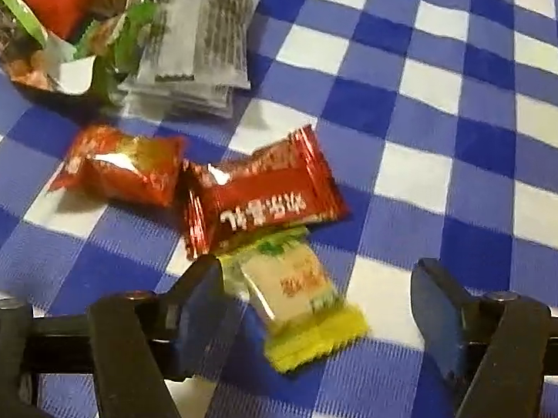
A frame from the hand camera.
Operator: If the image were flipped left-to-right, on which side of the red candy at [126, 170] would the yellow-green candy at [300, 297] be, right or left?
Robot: Left.
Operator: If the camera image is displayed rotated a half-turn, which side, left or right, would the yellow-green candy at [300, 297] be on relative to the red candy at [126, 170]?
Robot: Left.
